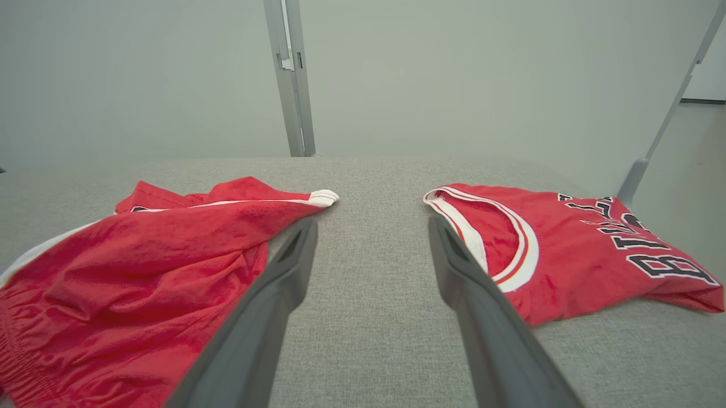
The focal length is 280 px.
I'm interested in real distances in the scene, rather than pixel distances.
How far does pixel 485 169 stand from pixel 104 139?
0.933m

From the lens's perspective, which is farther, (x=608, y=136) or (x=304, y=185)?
(x=608, y=136)

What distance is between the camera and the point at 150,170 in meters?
0.415

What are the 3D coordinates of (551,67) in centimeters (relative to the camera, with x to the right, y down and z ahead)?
(43.1, -30.7, 61.6)

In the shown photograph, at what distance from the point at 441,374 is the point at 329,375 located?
2.85 inches

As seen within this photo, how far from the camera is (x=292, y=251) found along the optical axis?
0.092 metres

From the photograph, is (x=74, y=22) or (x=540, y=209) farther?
(x=74, y=22)

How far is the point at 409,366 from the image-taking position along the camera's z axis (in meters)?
0.182

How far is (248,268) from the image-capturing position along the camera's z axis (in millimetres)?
233

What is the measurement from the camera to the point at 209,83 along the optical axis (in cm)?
63.8

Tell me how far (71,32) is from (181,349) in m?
0.796

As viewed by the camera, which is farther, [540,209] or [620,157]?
[620,157]

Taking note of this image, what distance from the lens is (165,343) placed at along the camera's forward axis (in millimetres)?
183

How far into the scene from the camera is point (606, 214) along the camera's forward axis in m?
0.307

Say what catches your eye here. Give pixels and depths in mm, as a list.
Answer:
- garment (142, 255): 195 mm
- jersey (568, 255): 232 mm

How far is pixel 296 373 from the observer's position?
17.9 centimetres

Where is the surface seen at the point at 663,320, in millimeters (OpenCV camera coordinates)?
(240, 94, 208)

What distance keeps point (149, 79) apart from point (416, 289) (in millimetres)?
763
